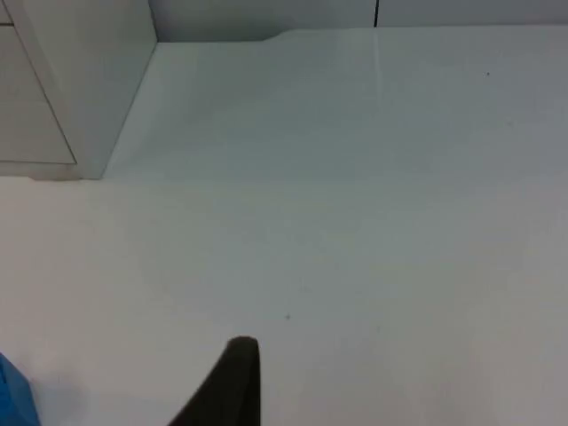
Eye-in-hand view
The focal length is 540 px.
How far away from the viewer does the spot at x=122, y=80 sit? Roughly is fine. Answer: 24 inches.
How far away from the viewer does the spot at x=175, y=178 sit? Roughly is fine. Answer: 22 inches.
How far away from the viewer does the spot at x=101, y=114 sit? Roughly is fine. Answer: 22 inches.
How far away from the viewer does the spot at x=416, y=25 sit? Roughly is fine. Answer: 30 inches.
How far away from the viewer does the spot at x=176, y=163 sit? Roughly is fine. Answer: 23 inches.
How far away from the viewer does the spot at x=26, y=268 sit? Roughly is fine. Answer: 19 inches.
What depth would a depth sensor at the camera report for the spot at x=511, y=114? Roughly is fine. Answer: 24 inches.
